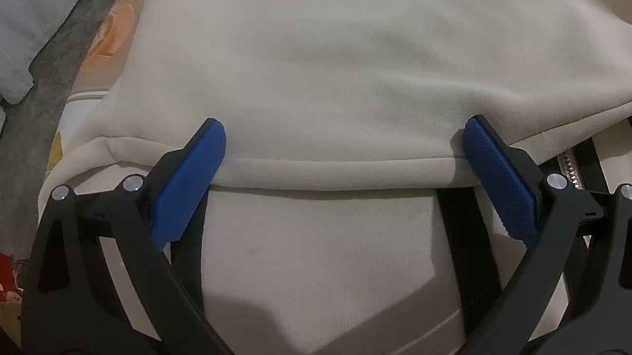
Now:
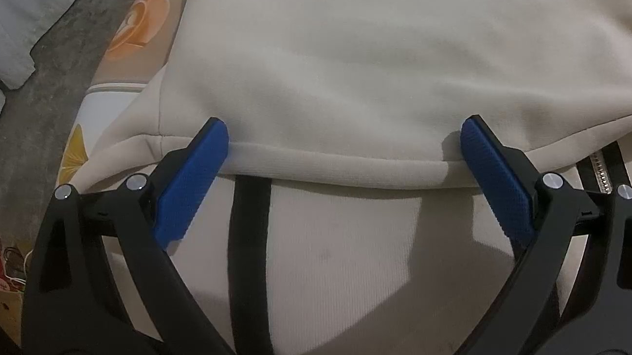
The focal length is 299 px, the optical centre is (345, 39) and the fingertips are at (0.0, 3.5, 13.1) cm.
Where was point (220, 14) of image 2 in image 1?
[170, 21]
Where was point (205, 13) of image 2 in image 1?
[158, 21]
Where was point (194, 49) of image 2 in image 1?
[148, 57]
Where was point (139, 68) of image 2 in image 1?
[105, 77]
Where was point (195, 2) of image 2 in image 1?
[149, 12]
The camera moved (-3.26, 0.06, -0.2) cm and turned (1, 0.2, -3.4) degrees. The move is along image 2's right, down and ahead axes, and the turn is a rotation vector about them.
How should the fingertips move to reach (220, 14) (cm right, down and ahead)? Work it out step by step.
Match in image 1: (170, 21)
Lens distortion: too large to triangulate
Estimated depth ≈ 15.7 cm
Right of the camera ≈ -7.0 cm
Down from the camera ≈ -1.4 cm
Offset = (right, down, depth) − fingertips = (-7.0, -1.4, 15.7) − (0.0, 3.5, 13.1) = (-7.0, -4.9, 2.6) cm
Between the fingers? no
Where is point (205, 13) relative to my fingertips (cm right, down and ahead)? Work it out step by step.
Match in image 1: (158, 21)
Lens distortion: too large to triangulate
Estimated depth ≈ 15.6 cm
Right of the camera ≈ -7.9 cm
Down from the camera ≈ -1.4 cm
Offset = (right, down, depth) − fingertips = (-7.9, -1.4, 15.6) − (0.0, 3.5, 13.1) = (-7.9, -4.9, 2.5) cm
Between the fingers? no
